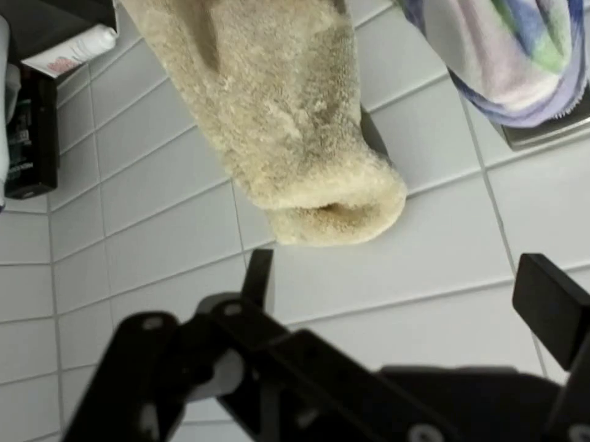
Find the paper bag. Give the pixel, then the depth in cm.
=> I can't tell, because I don't see any paper bag.
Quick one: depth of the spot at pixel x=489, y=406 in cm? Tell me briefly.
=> 8 centimetres from the camera.
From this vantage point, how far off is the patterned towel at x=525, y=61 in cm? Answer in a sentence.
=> I'd estimate 19 centimetres.
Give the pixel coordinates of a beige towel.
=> x=283, y=105
